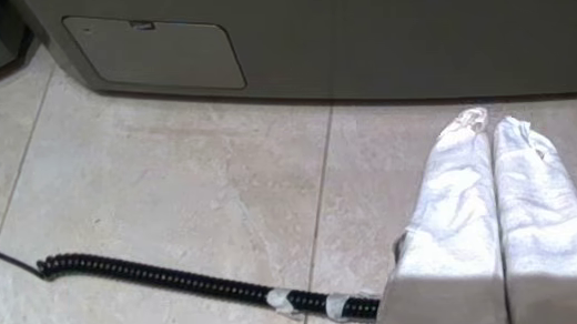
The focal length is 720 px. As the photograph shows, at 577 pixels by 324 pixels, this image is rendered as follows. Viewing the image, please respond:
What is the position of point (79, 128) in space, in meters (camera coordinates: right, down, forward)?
(-0.223, -0.036, 0.859)

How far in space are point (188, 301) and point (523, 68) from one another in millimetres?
412

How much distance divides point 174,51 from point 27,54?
240mm

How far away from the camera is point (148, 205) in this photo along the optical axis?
31.54 inches

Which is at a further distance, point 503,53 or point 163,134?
point 163,134

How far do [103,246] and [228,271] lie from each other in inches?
5.18

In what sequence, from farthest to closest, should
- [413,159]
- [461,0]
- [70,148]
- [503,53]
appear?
1. [70,148]
2. [413,159]
3. [503,53]
4. [461,0]

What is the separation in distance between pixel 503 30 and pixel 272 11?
217 millimetres

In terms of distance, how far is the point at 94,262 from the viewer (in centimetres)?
77.0

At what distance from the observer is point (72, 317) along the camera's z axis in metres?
0.757

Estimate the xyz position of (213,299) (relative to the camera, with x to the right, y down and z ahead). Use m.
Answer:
(-0.071, 0.135, 0.742)

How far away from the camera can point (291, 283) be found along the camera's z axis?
2.412 feet

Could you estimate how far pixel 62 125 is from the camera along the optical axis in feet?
2.835

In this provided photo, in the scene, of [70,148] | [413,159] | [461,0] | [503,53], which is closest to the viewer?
[461,0]

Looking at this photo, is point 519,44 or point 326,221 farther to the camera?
point 326,221

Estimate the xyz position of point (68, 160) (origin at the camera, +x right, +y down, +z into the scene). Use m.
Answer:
(-0.231, -0.001, 0.842)

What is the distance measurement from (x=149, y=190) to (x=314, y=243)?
0.614 ft

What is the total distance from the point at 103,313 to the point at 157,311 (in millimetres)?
52

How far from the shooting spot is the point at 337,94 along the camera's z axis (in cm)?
79.8

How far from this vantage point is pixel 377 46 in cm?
71.7

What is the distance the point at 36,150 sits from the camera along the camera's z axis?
0.855m

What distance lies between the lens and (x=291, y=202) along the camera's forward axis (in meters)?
0.779
